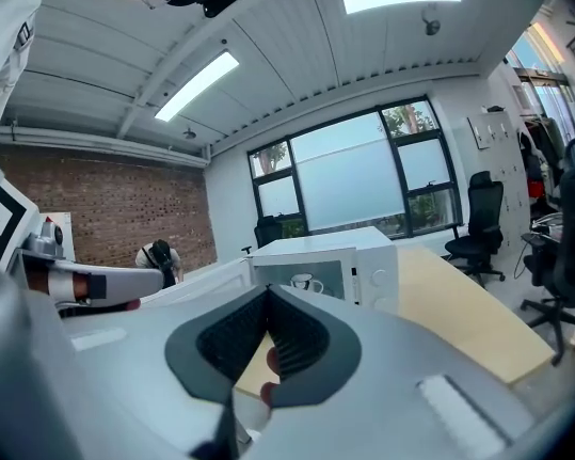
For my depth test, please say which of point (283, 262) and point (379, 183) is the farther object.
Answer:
Point (379, 183)
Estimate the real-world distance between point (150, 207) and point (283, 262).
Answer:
Roughly 2.94 m
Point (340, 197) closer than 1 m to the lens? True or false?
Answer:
False
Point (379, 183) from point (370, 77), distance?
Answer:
Roughly 1.71 m
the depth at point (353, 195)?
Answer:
Roughly 2.56 m
